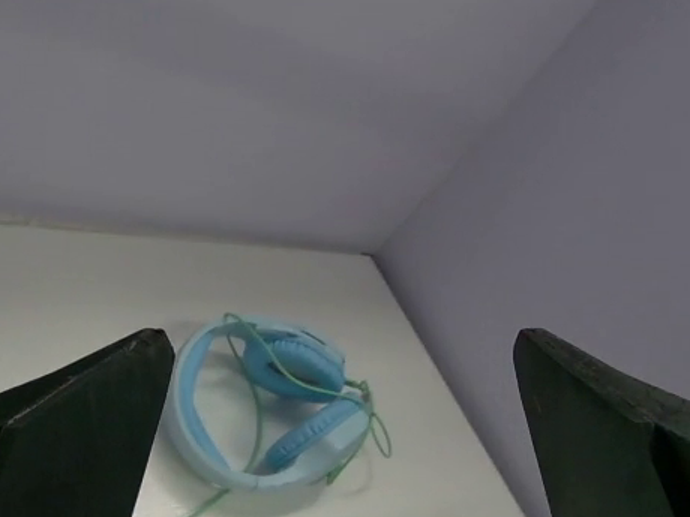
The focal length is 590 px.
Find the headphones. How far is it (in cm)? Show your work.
Position in the image: (296, 364)
Edge pixels: (256, 489), (292, 325)
Size in pixels = √((292 − 256)² + (489 − 325)²) = 168 px
Actual size ≈ 17.0 cm
Depth = focal length × actual size / size in pixels = 590 × 17.0 / 168 = 59.7 cm
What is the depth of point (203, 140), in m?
0.660
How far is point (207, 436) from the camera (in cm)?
53.9
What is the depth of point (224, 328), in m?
0.609
